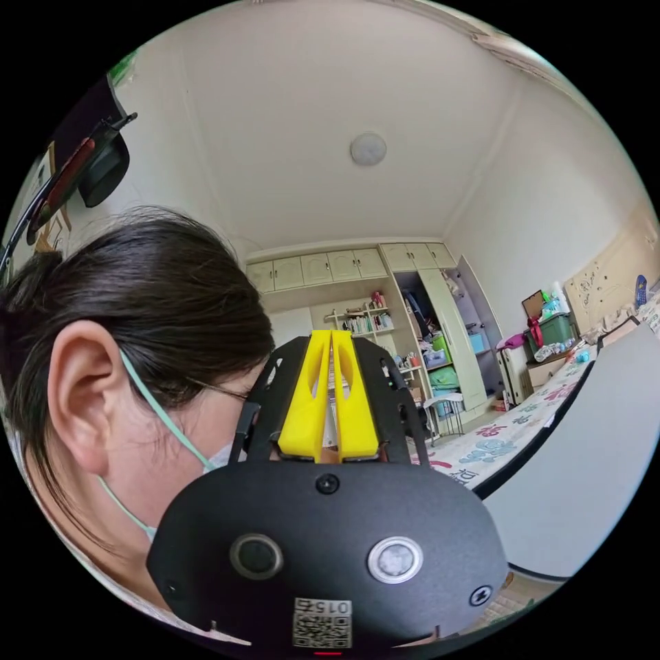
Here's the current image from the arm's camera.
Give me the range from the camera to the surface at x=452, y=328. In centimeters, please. 239.3
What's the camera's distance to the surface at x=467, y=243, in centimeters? 241.4
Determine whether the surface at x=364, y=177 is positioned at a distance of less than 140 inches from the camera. yep
